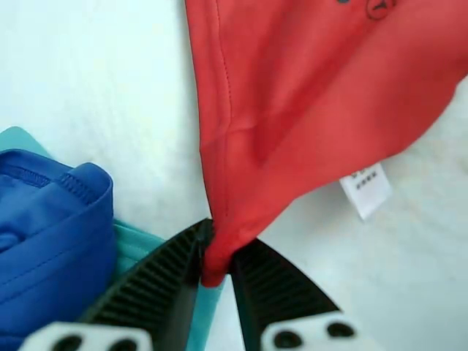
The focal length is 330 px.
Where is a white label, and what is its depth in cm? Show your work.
Pixel: (365, 190)
Opposite edges: (350, 200), (388, 181)
Apparent span = sqrt((388 - 350)**2 + (200 - 181)**2) = 42 px
Actual span ~ 2.1 cm
Depth = focal length * actual span / apparent span = 330 * 2.1 / 42 = 16.5 cm
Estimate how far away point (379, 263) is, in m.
0.16
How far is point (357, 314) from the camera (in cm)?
15.8
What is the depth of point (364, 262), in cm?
15.8
